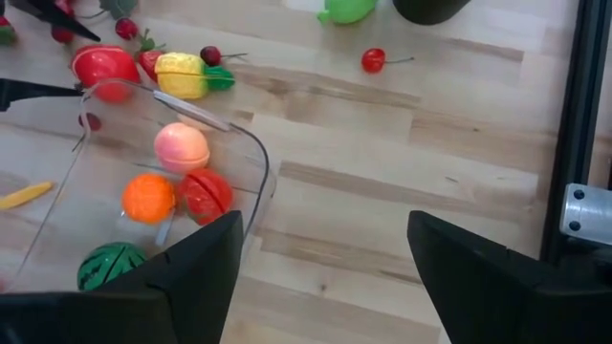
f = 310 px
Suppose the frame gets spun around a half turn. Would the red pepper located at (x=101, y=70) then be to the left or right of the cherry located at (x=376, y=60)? right
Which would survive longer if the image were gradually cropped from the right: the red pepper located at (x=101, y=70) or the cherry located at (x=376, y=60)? the red pepper
